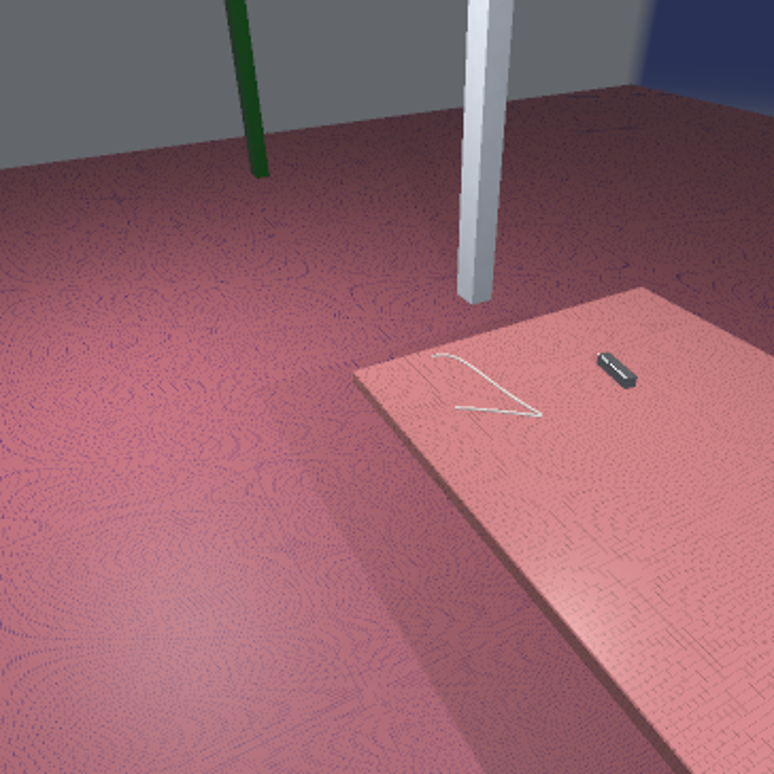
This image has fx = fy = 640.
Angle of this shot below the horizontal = 35°
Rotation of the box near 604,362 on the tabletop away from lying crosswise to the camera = 72°
